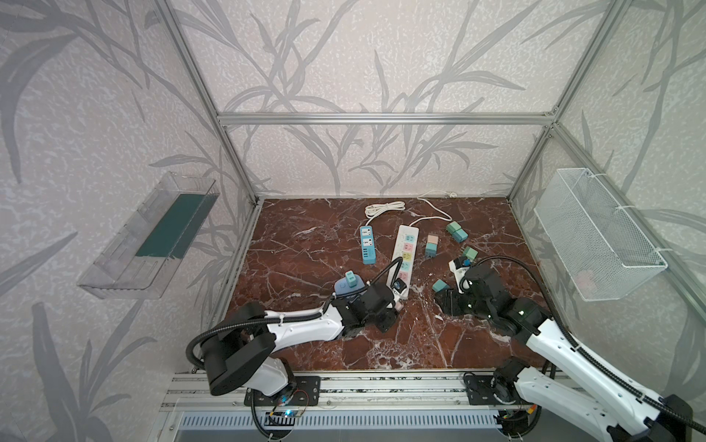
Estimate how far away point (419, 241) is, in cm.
109.3
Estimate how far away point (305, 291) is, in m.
0.96
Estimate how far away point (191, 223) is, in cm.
67.1
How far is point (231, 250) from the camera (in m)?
1.12
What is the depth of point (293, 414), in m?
0.71
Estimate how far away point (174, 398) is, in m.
0.75
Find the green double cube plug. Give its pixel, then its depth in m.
(459, 235), 1.082 m
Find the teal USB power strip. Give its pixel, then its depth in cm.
(366, 232), 108.9 cm
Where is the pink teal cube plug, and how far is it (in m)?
(431, 249), 1.046 m
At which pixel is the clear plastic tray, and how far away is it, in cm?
(176, 213), 74.8 cm
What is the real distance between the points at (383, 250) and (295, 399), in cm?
55.5
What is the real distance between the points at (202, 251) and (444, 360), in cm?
86.6
